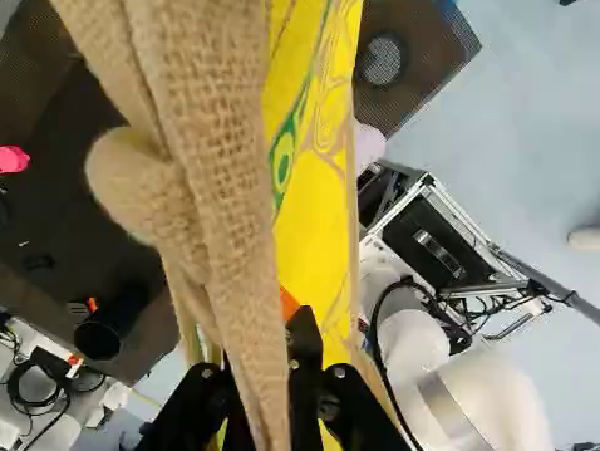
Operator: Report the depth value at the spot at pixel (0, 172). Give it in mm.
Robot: 543mm or so.
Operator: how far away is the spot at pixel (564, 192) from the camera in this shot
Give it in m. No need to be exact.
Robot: The spot at pixel (564, 192) sits about 1.34m away.
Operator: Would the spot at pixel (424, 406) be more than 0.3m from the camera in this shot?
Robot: yes
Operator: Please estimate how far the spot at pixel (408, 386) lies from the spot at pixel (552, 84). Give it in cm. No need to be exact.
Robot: About 131cm apart.
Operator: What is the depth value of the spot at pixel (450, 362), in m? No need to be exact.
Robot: The depth is 0.46m.
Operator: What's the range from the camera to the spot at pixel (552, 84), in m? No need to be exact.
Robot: Estimated at 1.21m.
